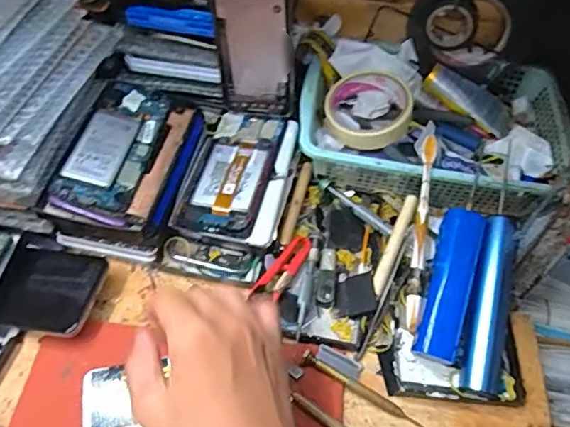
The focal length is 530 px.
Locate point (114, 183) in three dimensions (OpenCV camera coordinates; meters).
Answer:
(-0.152, -0.027, 0.472)

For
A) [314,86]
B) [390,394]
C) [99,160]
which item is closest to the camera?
[390,394]

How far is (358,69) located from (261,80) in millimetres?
113

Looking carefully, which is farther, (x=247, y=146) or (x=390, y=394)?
(x=247, y=146)

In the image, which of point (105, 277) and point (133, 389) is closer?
point (133, 389)

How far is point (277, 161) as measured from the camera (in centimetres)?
54.1

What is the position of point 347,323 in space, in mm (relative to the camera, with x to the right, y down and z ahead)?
(55, 98, 469)

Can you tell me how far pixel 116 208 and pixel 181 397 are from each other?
217 mm

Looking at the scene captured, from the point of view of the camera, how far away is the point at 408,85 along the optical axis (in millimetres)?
575

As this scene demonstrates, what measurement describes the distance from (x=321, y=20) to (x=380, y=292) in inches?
12.41

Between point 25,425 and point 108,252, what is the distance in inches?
6.40

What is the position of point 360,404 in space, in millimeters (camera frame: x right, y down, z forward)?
(62, 156, 432)

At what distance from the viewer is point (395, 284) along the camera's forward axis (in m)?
0.486

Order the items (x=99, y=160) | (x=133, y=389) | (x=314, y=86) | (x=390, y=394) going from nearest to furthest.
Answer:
(x=133, y=389) < (x=390, y=394) < (x=99, y=160) < (x=314, y=86)

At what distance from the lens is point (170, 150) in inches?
20.19

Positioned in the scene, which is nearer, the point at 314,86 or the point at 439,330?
the point at 439,330

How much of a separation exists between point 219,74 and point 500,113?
312 millimetres

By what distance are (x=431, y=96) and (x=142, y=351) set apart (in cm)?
41.3

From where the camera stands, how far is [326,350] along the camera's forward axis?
452 millimetres

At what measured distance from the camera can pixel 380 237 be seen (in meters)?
0.526

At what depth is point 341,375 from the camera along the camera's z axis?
1.450 feet

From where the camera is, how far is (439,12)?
52.7 cm

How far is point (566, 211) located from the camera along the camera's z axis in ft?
1.308
